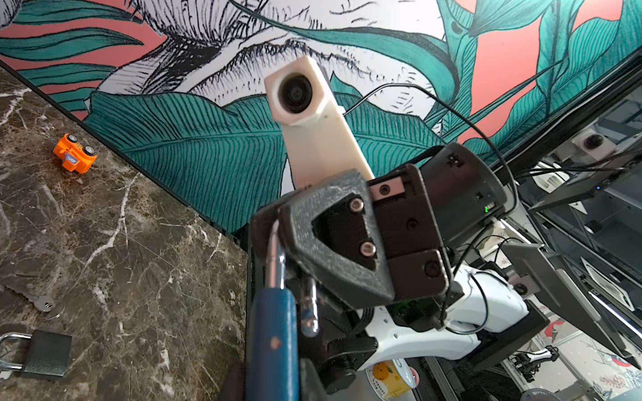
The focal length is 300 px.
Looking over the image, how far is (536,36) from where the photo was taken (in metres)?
0.575

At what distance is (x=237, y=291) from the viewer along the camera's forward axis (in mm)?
464

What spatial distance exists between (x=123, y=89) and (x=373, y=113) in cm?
43.8

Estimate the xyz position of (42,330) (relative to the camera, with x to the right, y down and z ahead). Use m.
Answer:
(-0.223, 0.097, 0.205)

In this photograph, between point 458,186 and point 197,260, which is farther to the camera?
point 197,260

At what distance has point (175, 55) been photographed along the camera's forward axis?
1.499ft

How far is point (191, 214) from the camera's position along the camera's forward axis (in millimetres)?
491

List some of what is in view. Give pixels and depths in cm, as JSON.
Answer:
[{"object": "key", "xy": [40, 302], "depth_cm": 22.2}]

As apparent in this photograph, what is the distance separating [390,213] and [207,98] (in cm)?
43.5

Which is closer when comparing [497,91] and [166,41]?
[166,41]

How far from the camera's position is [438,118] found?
2.001 ft

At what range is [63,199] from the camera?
0.301 metres

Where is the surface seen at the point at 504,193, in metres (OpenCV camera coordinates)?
(0.116, -0.004, 0.222)

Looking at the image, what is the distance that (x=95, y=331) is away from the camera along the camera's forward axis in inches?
9.83

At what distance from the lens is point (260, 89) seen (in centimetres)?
51.2

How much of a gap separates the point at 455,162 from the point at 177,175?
0.488 meters

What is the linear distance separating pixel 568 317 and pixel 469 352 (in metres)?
0.292

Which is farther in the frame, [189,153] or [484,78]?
[484,78]
